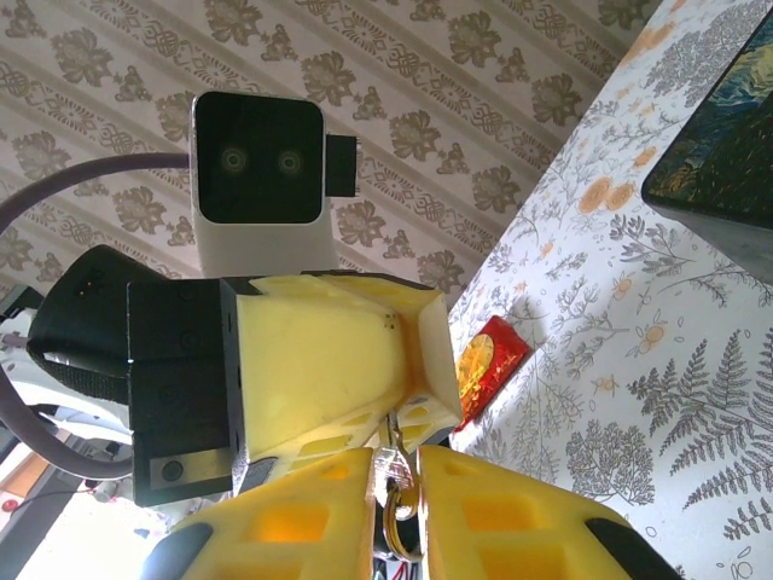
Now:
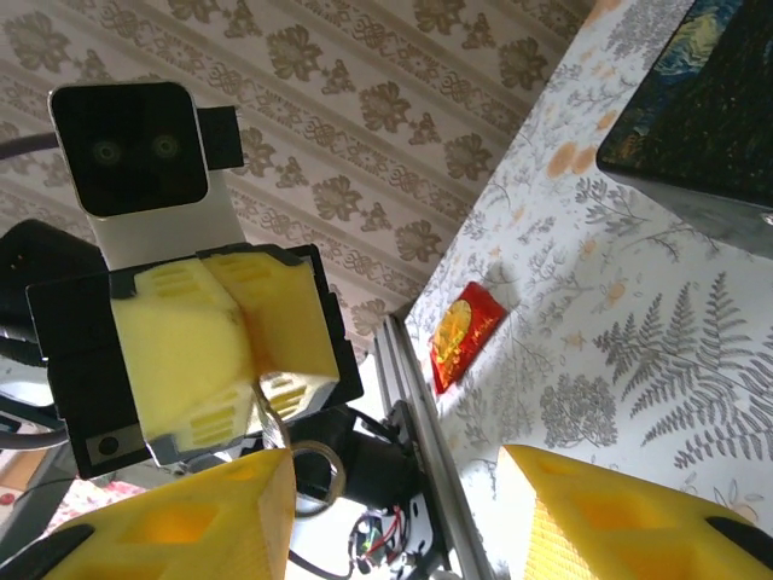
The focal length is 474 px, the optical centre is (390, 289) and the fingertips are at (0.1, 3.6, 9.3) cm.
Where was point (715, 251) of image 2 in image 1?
[769, 298]
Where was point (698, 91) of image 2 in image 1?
[763, 121]
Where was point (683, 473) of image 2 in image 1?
[734, 545]
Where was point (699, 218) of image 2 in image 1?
[755, 259]
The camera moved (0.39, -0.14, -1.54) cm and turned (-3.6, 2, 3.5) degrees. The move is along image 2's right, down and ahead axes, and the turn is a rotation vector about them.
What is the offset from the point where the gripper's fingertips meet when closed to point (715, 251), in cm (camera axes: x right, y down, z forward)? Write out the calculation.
In image 1: (769, 298)
Lens distortion: small
Without the rotation = (769, 298) rotated by (3.6, -2, -3.5) degrees = (742, 246)
Disparity in x = 742 - 715 = 27 px
Pixels from centre = 742 - 390 = 352 px
Depth = (focal length × move right - pixels from centre × move ahead) / disparity = (474 × 0.39 - 352 × (-1.54)) / 27 = (184.86 - (-542.08)) / 27 = 726.94 / 27 = 26.9 cm
Right of the camera ≈ 18.8 cm
Down from the camera ≈ -2.2 cm
Offset = (right, down, depth) - fingertips = (18.8, -2.2, 26.9) - (0.1, 3.6, 9.3) = (18.7, -5.8, 17.6) cm
Would the fingertips close on that exact spot? no
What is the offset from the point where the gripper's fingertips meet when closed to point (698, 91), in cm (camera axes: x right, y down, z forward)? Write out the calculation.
In image 1: (763, 121)
Lens distortion: small
Without the rotation = (763, 121) rotated by (3.6, -2, -3.5) degrees = (734, 69)
Disparity in x = 734 - 698 = 36 px
Pixels from centre = 734 - 390 = 344 px
Depth = (focal length × move right - pixels from centre × move ahead) / disparity = (474 × 0.39 - 344 × (-1.54)) / 36 = (184.86 - (-529.76)) / 36 = 714.62 / 36 = 19.9 cm
Right of the camera ≈ 13.2 cm
Down from the camera ≈ -8.5 cm
Offset = (right, down, depth) - fingertips = (13.2, -8.5, 19.9) - (0.1, 3.6, 9.3) = (13.1, -12.1, 10.6) cm
Would the fingertips close on that exact spot? no
